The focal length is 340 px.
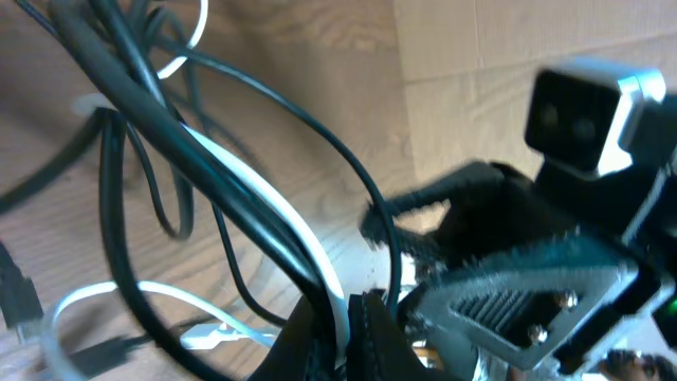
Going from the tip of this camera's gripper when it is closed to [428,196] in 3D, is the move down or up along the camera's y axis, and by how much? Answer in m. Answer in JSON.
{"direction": "up", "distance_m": 0.031}

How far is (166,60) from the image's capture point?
0.781ft

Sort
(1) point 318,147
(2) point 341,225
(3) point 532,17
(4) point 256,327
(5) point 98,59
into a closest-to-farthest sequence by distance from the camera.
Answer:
(5) point 98,59
(4) point 256,327
(1) point 318,147
(2) point 341,225
(3) point 532,17

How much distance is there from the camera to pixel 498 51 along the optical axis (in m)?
0.693

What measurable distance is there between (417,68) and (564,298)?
71.7 centimetres

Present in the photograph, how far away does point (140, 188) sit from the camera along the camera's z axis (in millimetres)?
219

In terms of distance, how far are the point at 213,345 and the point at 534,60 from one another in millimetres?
735

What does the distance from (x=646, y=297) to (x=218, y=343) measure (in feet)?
0.887

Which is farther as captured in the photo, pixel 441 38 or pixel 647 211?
pixel 441 38

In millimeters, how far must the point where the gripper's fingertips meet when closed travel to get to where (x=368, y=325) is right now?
24

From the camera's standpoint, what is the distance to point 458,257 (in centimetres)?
18.5

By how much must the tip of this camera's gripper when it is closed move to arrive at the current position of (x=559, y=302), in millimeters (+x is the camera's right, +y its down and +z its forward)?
(85, 9, 36)

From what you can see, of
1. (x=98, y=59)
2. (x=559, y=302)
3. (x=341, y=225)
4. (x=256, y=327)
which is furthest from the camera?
(x=341, y=225)

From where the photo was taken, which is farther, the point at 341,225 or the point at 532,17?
the point at 532,17

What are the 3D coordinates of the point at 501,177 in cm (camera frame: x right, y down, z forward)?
(8.5, -0.7, 18.2)

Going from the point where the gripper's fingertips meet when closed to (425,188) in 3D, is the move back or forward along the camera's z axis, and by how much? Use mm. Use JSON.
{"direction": "forward", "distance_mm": 76}

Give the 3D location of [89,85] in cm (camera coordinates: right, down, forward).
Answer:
(-14.5, -6.0, 19.5)

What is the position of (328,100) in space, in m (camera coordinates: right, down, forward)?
(-0.017, -0.121, 0.459)

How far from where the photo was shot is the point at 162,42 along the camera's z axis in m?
0.235

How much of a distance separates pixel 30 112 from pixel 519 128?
30.38 inches

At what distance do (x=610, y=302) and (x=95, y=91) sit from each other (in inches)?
11.01

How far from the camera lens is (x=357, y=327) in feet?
0.259

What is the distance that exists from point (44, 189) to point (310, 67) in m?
0.310

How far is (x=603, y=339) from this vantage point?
0.456 ft

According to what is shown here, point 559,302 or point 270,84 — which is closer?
point 559,302

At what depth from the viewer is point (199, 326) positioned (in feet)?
0.835

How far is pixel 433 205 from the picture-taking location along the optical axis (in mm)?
169
